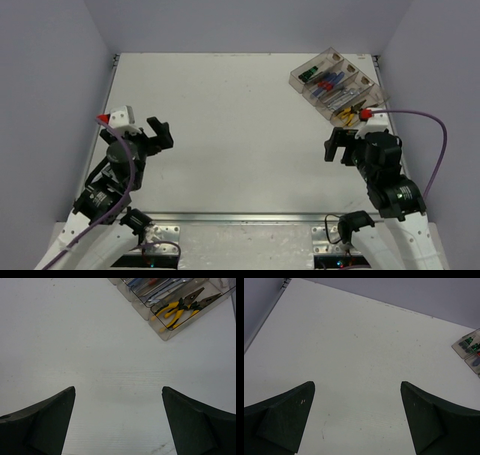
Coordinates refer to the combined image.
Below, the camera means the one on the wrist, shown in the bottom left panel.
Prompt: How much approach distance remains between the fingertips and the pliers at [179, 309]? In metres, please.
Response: 0.295 m

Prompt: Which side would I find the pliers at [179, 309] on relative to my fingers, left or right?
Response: right

